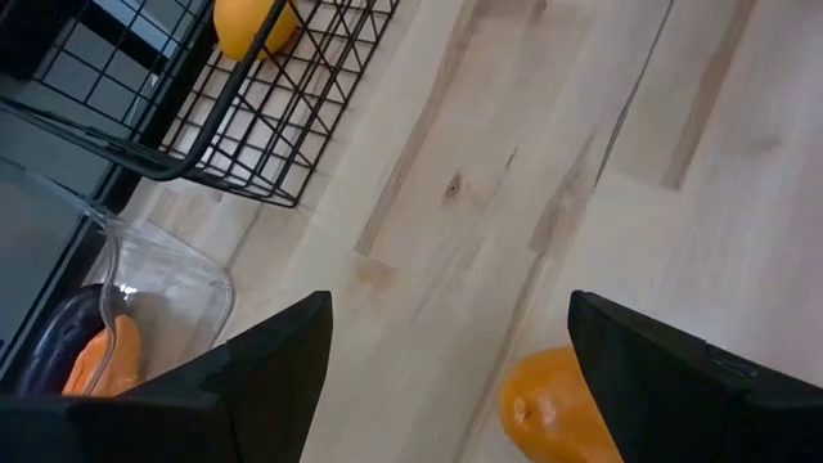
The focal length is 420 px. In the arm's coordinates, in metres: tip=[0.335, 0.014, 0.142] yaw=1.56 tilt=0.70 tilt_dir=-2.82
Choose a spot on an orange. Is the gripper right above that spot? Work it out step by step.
Orange: pixel (549, 416)
Where the gripper would land: (501, 341)
Offset right in the image ≈ 0.023 m
Offset up in the image ≈ -0.037 m
Image right, in the arm's axes = (cos(yaw), sin(yaw)) = (cos(1.56), sin(1.56)) = (0.011, 1.000)
Image up, in the arm's axes = (-sin(yaw), cos(yaw)) = (-1.000, 0.011)
Move = offset right × image right + offset up × image up = 0.023 × (0.011, 1.000) + (-0.037) × (-1.000, 0.011) = (0.037, 0.023) m
Goal = tip + move = (0.335, 0.014) + (0.037, 0.023) = (0.372, 0.037) m
Length of the move = √(0.037² + 0.023²) = 0.044 m
Lined up (within 0.02 m)? 0.044 ≥ 0.02, so no
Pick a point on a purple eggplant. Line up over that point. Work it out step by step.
Purple eggplant: pixel (75, 326)
Where the gripper would land: (501, 341)
Offset right in the image ≈ -0.303 m
Offset up in the image ≈ 0.015 m
Image right, in the arm's axes = (cos(yaw), sin(yaw)) = (cos(1.56), sin(1.56)) = (0.011, 1.000)
Image up, in the arm's axes = (-sin(yaw), cos(yaw)) = (-1.000, 0.011)
Move = offset right × image right + offset up × image up = -0.303 × (0.011, 1.000) + 0.015 × (-1.000, 0.011) = (-0.018, -0.303) m
Goal = tip + move = (0.335, 0.014) + (-0.018, -0.303) = (0.317, -0.289) m
Length of the move = √((-0.018)² + (-0.303)²) = 0.304 m
Lined up already (within 0.02 m)? 0.304 ≥ 0.02, so no
